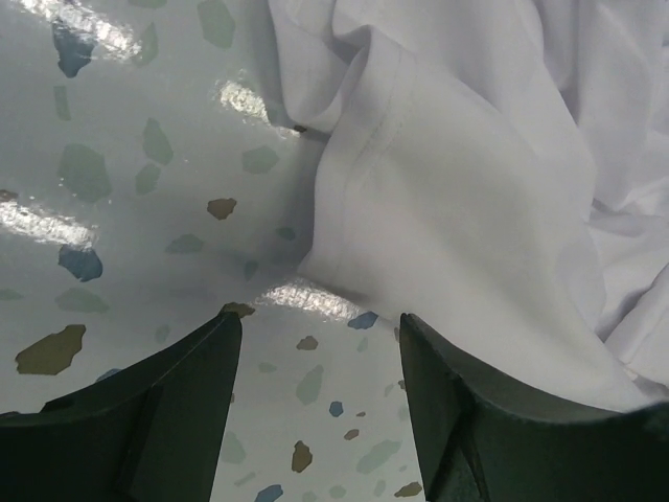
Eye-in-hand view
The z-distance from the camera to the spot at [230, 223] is 16.1 cm.
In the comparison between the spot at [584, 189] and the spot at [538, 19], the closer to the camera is the spot at [538, 19].
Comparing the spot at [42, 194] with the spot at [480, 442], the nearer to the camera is the spot at [480, 442].
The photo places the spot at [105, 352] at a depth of 15.7 cm.
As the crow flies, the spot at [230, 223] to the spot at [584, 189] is 18.6 cm.
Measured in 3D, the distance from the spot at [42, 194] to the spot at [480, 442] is 15.0 cm.
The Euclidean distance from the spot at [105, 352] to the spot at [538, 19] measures 23.6 cm.
